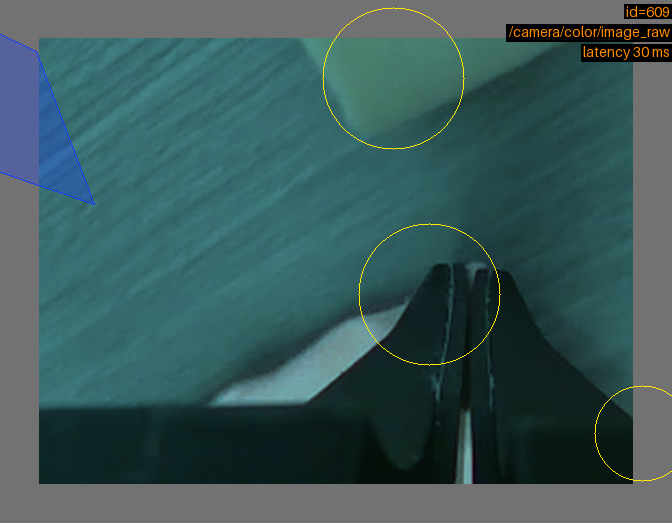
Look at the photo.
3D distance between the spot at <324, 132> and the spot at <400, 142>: 1.5 centimeters.
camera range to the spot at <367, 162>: 15.6 centimeters.
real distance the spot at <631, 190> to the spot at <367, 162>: 4.8 centimeters.
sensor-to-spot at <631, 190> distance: 14.0 centimeters.
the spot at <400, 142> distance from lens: 15.3 centimeters.
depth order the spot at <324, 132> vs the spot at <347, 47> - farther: The spot at <324, 132>.
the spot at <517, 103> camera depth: 14.3 centimeters.
